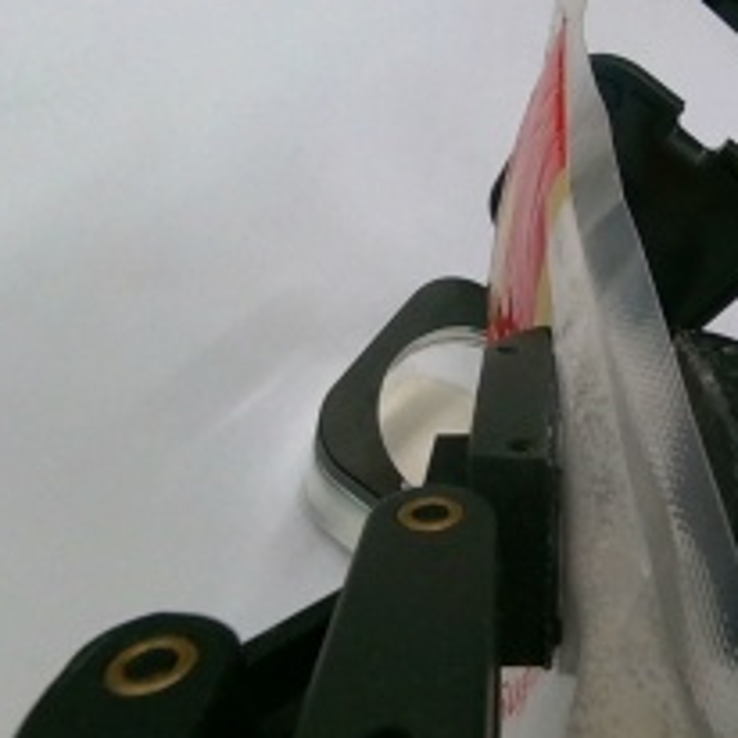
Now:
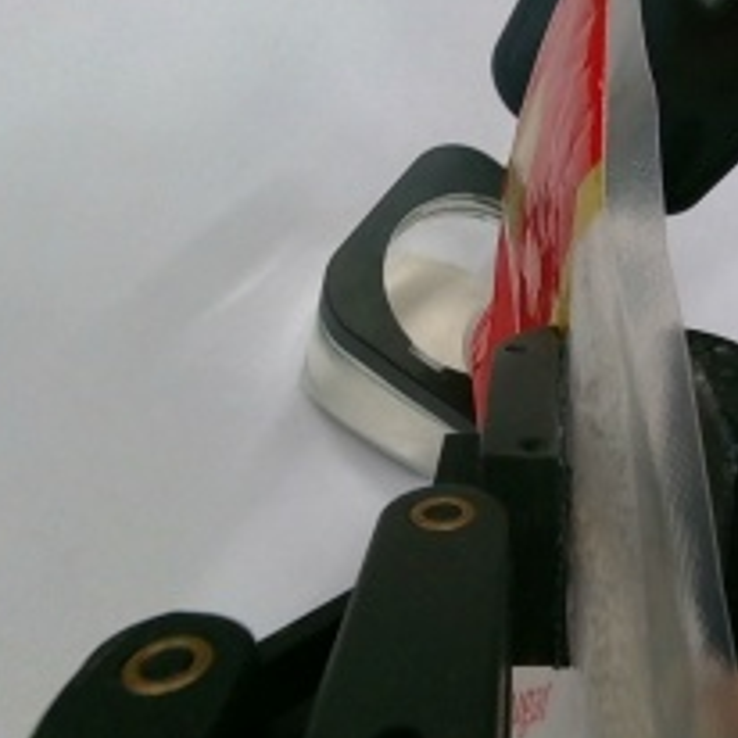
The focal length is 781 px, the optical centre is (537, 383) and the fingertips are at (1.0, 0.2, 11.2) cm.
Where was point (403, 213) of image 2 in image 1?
[401, 345]
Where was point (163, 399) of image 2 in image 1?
[161, 517]
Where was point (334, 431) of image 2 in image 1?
[331, 551]
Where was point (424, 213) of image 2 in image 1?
[423, 344]
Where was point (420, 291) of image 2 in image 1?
[417, 418]
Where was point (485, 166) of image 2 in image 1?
[480, 297]
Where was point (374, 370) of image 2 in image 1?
[366, 506]
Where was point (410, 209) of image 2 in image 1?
[408, 342]
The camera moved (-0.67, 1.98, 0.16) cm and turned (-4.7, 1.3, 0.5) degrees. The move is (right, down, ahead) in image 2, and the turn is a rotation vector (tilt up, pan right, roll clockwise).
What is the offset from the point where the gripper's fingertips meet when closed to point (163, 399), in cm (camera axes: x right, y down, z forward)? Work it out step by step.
In image 1: (161, 517)
Lens distortion: small
Without the rotation = (161, 517) rotated by (4.7, -1.3, -0.5) degrees = (144, 456)
Disparity in y = 456 - 399 = 57 px
Pixels from centre = 456 - 383 = 73 px
Depth = (focal length * move down - pixels from centre * move ahead) / disparity = (781 * 1.98 - 73 * 0.16) / 57 = (1546.38 - 11.68) / 57 = 1534.7 / 57 = 26.9 cm
Right of the camera: about -13.1 cm
Down from the camera: about 0.5 cm
From the fingertips = (right, down, depth) - fingertips = (-13.1, 0.5, 26.9) - (1.0, 0.2, 11.2) = (-14.1, 0.3, 15.7) cm
Would closing now pinch that exact spot? no
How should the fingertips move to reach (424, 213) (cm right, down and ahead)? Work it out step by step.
In image 1: (423, 344)
Lens distortion: small
Without the rotation = (423, 344) rotated by (4.7, -1.3, -0.5) degrees = (403, 280)
Disparity in y = 280 - 213 = 67 px
Pixels from centre = 280 - 383 = -103 px
Depth = (focal length * move down - pixels from centre * move ahead) / disparity = (781 * 1.98 - (-103) * 0.16) / 67 = (1546.38 - (-16.48)) / 67 = 1562.86 / 67 = 23.3 cm
Right of the camera = (x - centre x) * depth / focal length = (424 - 537) * 23.3 / 781 = -3.4 cm
Down from the camera = (y - centre y) * depth / focal length = (213 - 383) * 23.3 / 781 = -5.1 cm
From the fingertips = (right, down, depth) - fingertips = (-3.4, -5.1, 23.3) - (1.0, 0.2, 11.2) = (-4.4, -5.3, 12.1) cm
Would closing now pinch that exact spot? no
